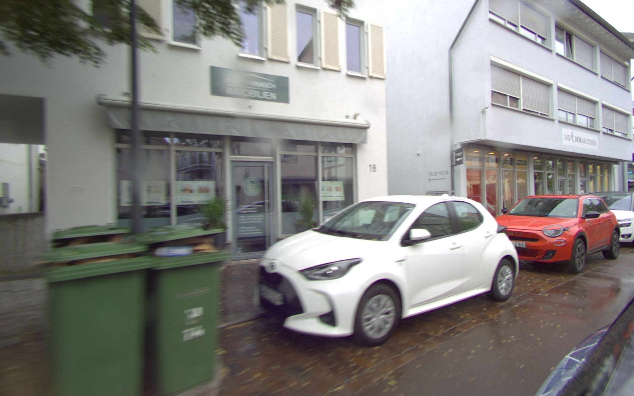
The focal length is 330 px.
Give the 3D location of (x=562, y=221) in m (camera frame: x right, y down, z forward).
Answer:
(4.94, 0.51, 6.48)

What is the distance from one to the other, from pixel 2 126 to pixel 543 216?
12.3 metres

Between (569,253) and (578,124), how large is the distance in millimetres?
11222

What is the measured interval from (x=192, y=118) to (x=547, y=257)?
7501 millimetres

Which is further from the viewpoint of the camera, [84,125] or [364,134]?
[364,134]

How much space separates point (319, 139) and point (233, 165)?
6.90 ft

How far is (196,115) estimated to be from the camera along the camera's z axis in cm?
664

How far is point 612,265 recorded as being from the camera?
23.0 ft

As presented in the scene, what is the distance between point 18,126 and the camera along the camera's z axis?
25.4 ft

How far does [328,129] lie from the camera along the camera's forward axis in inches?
312

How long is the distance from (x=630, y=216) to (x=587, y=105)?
8.29 meters

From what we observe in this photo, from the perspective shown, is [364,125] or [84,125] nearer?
[84,125]

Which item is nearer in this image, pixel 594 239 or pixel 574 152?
pixel 594 239

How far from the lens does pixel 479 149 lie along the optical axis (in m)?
11.9

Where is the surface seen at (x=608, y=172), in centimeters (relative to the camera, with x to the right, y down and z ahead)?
(1695, -120, 1878)

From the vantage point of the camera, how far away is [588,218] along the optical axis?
6.83 metres

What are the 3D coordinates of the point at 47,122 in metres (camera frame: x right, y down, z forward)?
(-4.65, -1.22, 5.75)

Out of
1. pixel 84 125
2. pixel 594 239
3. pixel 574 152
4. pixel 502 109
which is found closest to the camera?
pixel 84 125

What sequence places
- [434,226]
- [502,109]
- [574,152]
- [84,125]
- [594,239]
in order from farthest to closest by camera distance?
[574,152] → [502,109] → [594,239] → [84,125] → [434,226]

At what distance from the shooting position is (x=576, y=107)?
1463 cm

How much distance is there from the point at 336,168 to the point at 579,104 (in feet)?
39.9

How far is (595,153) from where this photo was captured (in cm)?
1595

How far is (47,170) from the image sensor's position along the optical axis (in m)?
5.74
